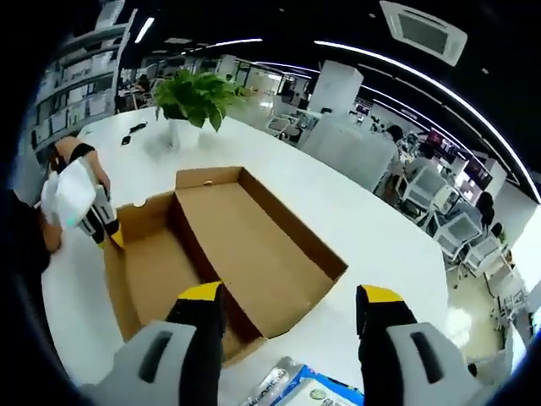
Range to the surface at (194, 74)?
46.4 centimeters
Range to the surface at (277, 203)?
32.8 centimeters
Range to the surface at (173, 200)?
30.3 centimeters
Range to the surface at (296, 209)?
51.3 centimeters
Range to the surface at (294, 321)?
18.5 centimeters
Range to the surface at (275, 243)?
28.6 centimeters
